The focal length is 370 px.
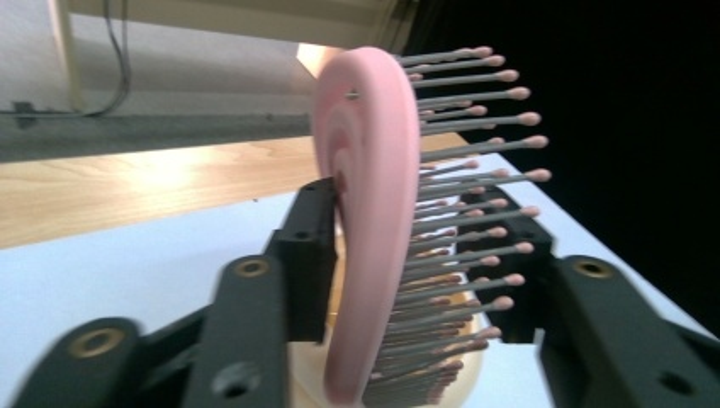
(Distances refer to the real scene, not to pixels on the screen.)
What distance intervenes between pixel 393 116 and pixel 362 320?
3.8cm

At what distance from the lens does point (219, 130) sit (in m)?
1.501

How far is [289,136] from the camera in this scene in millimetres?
1633

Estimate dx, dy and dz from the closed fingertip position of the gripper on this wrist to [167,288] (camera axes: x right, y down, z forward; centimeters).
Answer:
(-13.4, 5.2, 12.5)

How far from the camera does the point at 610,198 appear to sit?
3.445ft

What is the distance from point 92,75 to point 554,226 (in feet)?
5.657

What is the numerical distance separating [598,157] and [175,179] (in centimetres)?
112.4

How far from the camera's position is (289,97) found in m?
1.870

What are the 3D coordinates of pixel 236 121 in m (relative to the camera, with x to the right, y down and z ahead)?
(-0.526, -0.353, 1.576)

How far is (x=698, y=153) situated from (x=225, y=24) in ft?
4.923

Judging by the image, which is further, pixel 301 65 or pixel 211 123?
pixel 301 65

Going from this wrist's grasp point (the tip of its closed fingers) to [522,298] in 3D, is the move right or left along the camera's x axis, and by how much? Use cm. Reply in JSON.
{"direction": "right", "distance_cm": 2.6}

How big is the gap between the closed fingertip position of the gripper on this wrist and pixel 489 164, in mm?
463

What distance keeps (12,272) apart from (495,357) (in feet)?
1.076

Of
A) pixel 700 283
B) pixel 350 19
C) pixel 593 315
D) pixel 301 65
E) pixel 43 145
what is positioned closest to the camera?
pixel 593 315

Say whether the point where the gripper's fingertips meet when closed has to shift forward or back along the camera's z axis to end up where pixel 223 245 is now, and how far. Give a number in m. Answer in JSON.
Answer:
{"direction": "forward", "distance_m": 0.164}

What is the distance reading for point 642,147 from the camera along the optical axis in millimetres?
976

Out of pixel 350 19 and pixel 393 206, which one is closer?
pixel 393 206

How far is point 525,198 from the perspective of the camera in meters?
0.495

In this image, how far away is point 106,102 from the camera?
137.7 cm

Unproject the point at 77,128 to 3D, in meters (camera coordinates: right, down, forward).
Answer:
(-0.964, -0.258, 1.246)

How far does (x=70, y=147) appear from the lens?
1179mm

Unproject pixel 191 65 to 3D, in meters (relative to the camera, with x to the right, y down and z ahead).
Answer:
(-0.812, -0.667, 1.764)

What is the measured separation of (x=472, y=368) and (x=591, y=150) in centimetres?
112.2

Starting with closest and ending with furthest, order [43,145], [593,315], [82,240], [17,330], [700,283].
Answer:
[593,315] → [17,330] → [82,240] → [700,283] → [43,145]

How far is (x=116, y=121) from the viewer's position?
133.0cm
